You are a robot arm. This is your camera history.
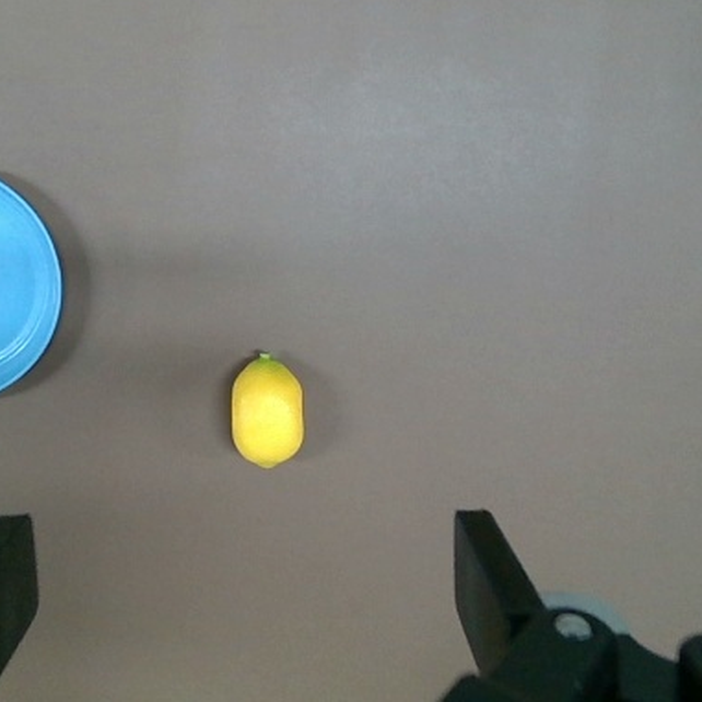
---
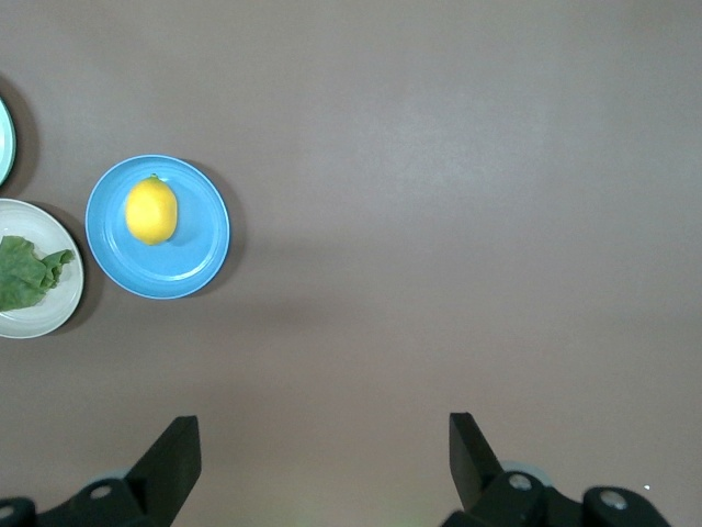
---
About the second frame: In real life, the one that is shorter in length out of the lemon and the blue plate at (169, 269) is the lemon.
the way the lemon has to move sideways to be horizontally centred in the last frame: right.
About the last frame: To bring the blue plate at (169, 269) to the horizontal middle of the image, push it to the right.
